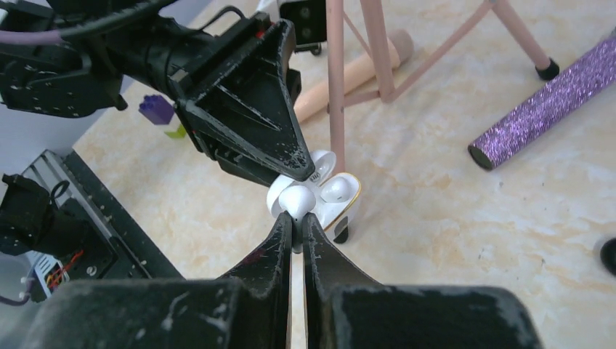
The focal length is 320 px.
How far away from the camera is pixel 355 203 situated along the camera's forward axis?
192 millimetres

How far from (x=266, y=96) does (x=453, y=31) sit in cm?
38.4

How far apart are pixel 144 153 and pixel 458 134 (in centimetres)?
51.5

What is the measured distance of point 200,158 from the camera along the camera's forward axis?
510mm

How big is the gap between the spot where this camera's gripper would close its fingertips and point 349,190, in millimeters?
49

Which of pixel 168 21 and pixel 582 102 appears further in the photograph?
pixel 582 102

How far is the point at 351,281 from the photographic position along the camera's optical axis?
0.07m

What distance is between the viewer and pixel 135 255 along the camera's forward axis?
1.537 feet

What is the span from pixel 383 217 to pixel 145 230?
35.8 centimetres

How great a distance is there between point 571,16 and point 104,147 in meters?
0.79

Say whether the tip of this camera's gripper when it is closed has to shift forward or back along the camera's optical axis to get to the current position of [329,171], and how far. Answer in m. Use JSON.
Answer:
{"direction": "forward", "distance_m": 0.043}

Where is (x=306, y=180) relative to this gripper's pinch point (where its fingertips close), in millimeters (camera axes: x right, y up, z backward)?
(3, 18, -32)

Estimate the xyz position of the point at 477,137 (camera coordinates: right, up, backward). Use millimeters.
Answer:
(184, 42, -339)

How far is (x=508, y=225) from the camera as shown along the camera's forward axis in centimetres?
31.3

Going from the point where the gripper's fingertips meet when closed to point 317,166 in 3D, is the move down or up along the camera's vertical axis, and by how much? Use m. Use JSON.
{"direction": "up", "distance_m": 0.026}

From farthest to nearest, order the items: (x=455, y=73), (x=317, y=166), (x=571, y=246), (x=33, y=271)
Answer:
1. (x=33, y=271)
2. (x=455, y=73)
3. (x=571, y=246)
4. (x=317, y=166)

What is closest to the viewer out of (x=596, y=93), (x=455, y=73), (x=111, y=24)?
(x=111, y=24)

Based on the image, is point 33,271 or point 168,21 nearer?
point 168,21

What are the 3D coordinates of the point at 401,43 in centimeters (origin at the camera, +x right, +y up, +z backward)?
(12.7, 18.1, -42.5)

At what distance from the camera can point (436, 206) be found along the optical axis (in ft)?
1.13

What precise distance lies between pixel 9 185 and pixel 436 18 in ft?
2.10

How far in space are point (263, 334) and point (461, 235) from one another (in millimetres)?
321

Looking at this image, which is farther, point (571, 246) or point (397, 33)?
point (397, 33)

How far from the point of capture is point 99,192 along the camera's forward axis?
22.37 inches

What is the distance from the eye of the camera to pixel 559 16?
0.41 meters

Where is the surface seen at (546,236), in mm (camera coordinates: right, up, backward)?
(228, -57, -297)

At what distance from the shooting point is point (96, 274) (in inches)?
17.98
